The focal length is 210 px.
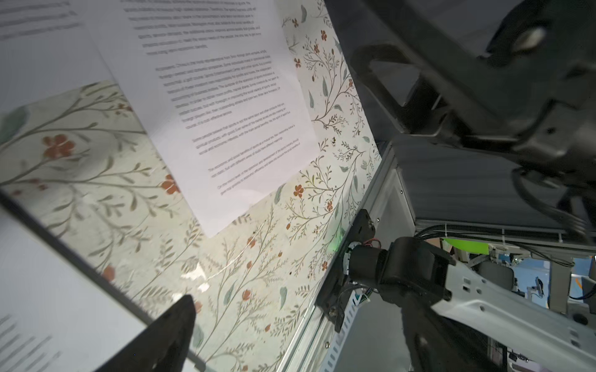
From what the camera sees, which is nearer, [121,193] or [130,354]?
[130,354]

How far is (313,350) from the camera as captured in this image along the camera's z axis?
12.68 inches

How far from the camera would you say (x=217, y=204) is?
223 mm

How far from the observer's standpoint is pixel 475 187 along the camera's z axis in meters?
0.51

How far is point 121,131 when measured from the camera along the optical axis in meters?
0.17

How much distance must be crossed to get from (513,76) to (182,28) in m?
0.25

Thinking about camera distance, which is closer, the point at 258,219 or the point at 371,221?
the point at 258,219

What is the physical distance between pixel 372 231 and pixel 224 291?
0.33m

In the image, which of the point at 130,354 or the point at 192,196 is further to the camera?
the point at 192,196

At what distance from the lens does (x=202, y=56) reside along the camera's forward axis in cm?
21.7

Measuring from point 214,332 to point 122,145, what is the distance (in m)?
0.19

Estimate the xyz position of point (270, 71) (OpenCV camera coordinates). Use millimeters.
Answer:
(-36, -142, 278)

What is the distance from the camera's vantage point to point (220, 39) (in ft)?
0.76

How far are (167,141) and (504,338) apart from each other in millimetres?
435

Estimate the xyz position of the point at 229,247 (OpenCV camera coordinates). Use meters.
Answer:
(-0.076, 0.064, 0.233)

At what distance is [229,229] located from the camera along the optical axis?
0.762ft

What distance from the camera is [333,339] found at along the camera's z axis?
353 mm

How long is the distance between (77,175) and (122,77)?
0.262ft

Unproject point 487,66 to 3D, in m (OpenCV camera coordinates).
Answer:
(0.068, -0.040, 0.075)

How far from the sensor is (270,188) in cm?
27.4

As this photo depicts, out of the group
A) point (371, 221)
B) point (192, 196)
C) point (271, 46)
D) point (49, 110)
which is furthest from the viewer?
point (371, 221)

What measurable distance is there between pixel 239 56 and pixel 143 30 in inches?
3.68

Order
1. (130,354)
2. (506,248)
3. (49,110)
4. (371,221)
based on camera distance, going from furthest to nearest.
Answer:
(506,248) → (371,221) → (49,110) → (130,354)
